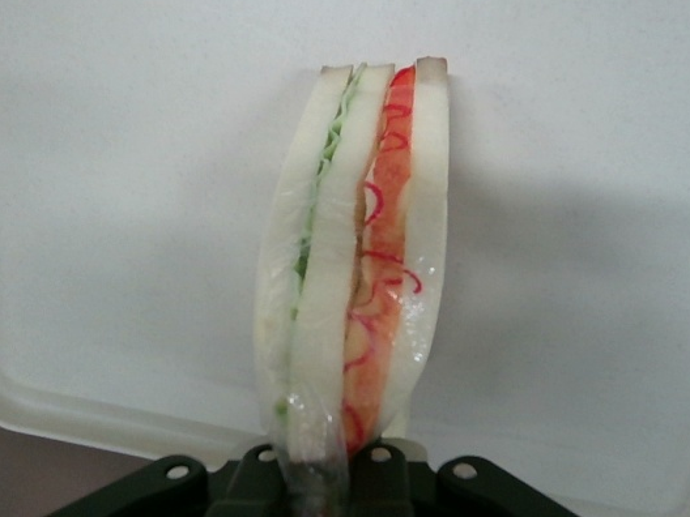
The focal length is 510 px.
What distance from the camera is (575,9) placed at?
17.9 cm

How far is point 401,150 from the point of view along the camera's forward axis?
0.152 metres

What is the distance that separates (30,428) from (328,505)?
220 mm

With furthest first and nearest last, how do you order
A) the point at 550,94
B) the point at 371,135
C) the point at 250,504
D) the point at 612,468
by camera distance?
the point at 612,468
the point at 550,94
the point at 371,135
the point at 250,504

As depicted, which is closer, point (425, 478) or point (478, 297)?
point (425, 478)

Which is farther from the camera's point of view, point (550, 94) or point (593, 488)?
point (593, 488)

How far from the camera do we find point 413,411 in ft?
0.799

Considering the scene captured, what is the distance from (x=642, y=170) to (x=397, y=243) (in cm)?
12.2

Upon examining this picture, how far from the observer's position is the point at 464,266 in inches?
8.54

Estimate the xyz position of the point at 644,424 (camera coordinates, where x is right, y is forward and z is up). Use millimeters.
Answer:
(142, 231, -79)

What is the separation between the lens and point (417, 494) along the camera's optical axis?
0.110 metres

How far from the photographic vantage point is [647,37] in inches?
7.04

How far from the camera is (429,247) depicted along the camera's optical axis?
0.456 ft

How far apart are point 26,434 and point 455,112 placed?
0.274 meters

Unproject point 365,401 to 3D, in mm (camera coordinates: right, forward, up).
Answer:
(5, 125, -35)

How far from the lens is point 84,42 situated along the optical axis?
0.208 metres

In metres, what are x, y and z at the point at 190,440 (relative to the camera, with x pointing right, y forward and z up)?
(-0.079, 0.265, -0.093)

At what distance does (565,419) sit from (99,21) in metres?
0.266

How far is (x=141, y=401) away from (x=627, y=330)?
23.6 centimetres

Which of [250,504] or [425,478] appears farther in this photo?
[425,478]

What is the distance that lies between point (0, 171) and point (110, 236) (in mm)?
54

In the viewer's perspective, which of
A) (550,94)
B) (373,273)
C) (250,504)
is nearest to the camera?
(250,504)

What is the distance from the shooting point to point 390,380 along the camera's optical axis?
0.128 metres
